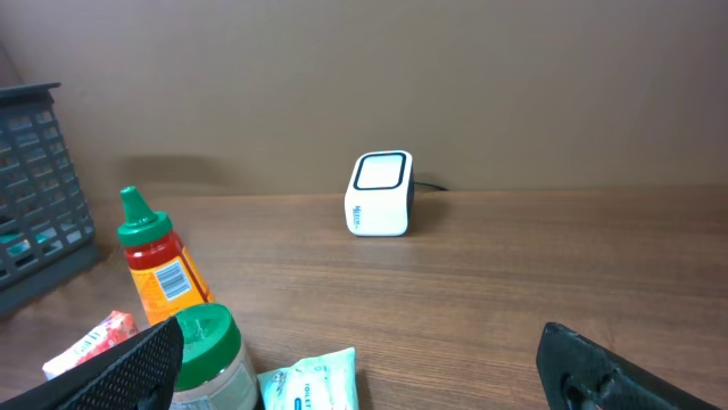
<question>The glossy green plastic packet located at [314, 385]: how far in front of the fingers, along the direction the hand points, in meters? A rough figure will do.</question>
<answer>~0.12 meters.</answer>
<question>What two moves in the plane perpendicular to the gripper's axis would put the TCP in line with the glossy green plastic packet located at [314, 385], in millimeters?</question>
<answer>35 millimeters to the left; 162 millimeters down.</answer>
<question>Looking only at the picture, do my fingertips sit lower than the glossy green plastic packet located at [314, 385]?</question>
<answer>No.</answer>
